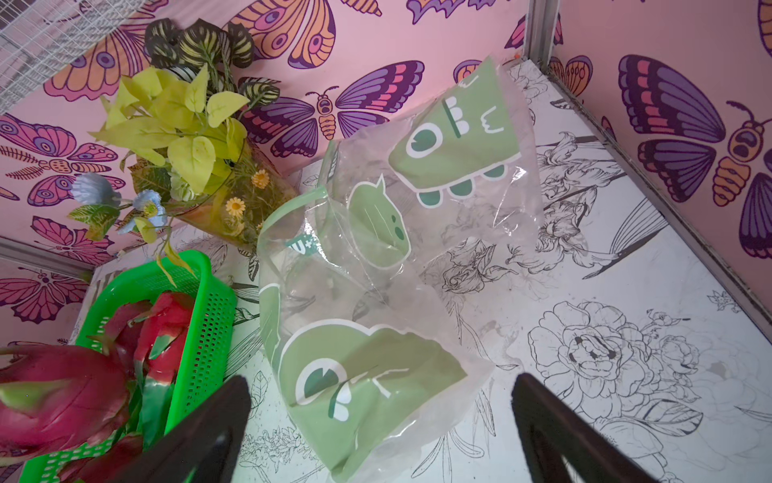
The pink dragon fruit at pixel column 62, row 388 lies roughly 44.7 centimeters from the fingertips.
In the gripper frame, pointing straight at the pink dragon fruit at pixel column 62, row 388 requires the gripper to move down.
